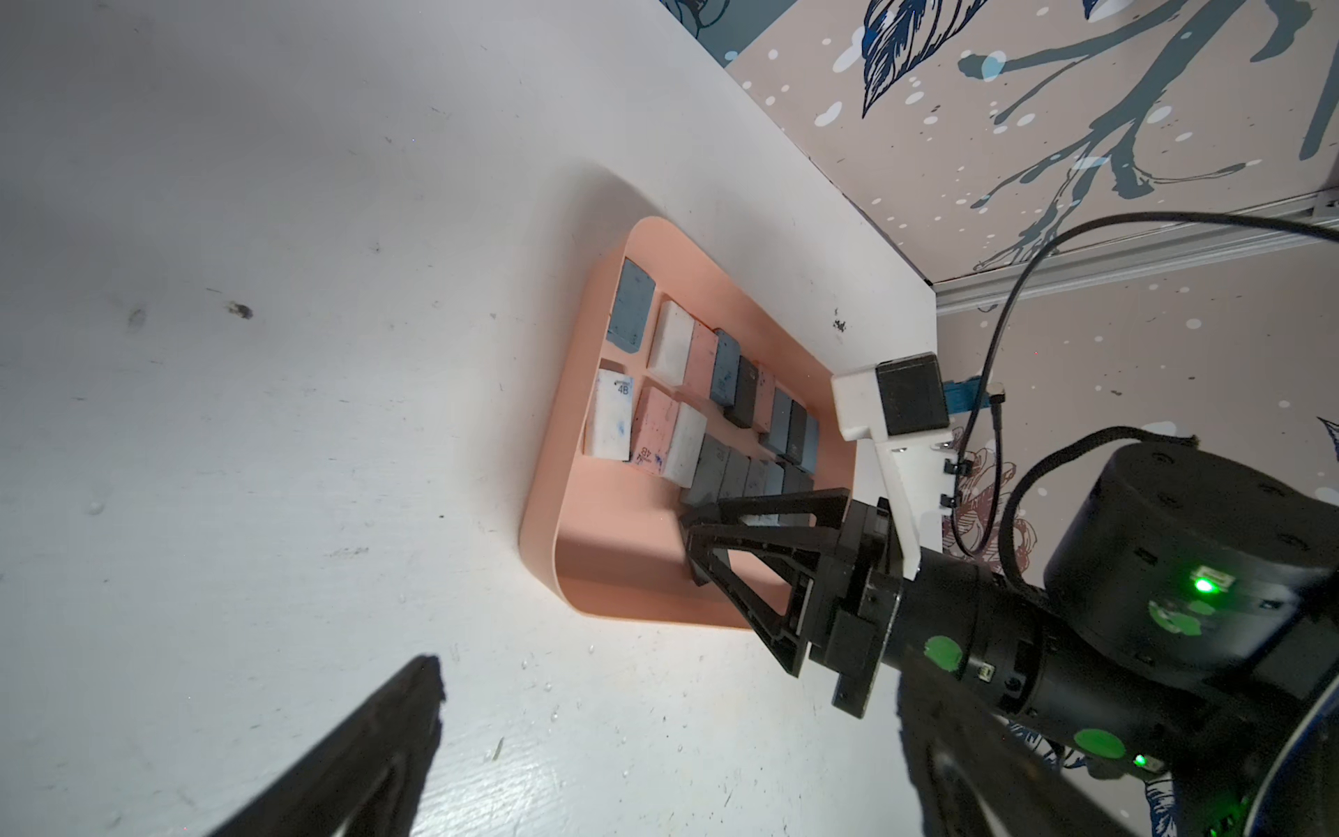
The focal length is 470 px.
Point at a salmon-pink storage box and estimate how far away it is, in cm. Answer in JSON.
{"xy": [602, 545], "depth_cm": 25.3}
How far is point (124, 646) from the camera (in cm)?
13.5
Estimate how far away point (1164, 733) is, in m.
0.177
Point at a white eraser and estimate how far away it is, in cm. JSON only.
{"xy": [611, 402], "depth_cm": 25.2}
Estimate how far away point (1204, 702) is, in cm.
17.1
